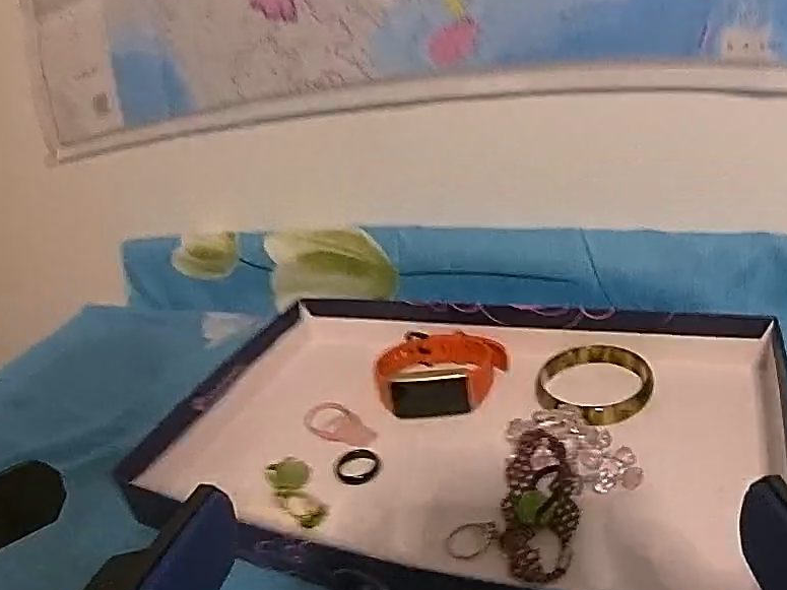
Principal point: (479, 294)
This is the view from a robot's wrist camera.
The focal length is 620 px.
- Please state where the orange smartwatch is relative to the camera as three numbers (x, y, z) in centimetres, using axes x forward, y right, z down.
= (31.2, -2.9, 3.1)
